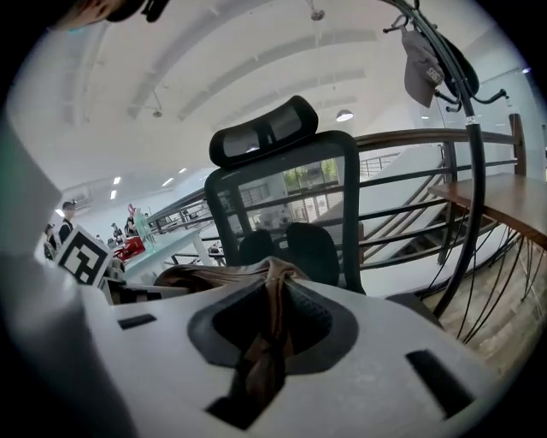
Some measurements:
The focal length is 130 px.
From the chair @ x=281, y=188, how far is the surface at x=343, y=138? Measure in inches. approx 8.9 inches
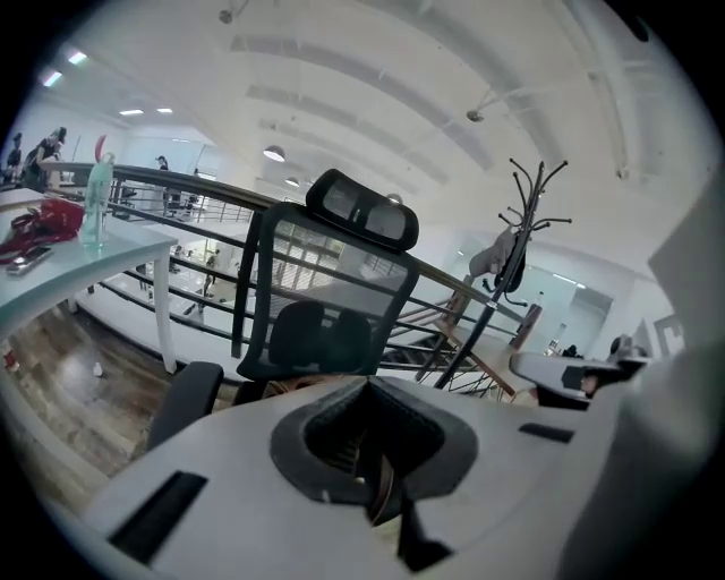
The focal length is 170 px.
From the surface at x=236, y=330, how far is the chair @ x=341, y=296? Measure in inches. approx 28.3 inches
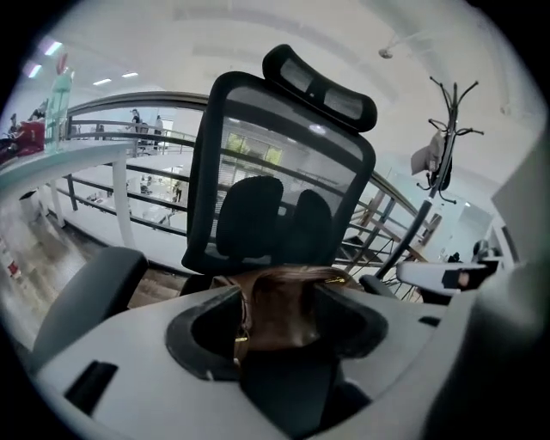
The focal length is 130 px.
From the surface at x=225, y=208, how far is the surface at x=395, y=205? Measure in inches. approx 58.7 inches
